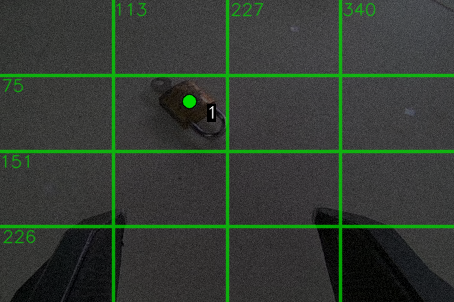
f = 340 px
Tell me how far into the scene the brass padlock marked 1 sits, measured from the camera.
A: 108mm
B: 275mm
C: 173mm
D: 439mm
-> C
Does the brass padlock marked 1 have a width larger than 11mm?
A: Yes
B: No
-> A
